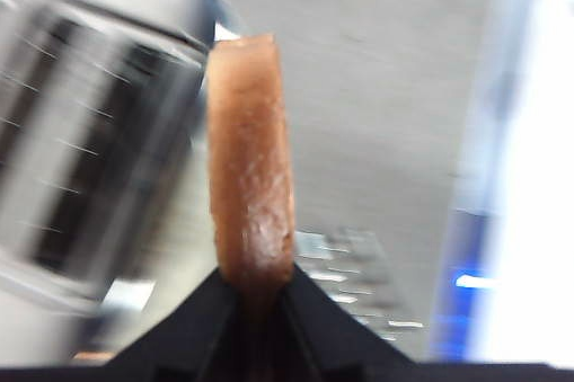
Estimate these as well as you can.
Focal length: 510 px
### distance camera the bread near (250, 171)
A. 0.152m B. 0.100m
B. 0.100m

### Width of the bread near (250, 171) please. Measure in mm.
16mm

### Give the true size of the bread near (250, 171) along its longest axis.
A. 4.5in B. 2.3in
B. 2.3in

